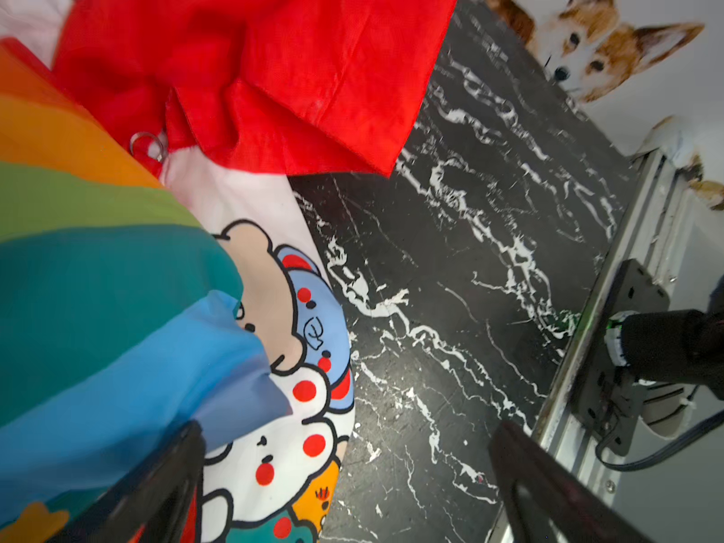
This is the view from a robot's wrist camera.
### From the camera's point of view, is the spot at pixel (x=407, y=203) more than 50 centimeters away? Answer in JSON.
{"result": false}

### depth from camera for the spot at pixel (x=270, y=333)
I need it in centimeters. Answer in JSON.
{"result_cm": 19.7}

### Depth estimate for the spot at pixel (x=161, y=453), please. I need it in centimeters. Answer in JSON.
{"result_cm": 7.6}

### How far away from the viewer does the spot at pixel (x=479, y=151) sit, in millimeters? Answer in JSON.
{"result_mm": 329}

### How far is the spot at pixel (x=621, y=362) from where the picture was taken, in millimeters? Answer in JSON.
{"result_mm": 309}

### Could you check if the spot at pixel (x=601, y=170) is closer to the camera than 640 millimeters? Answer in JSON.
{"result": true}

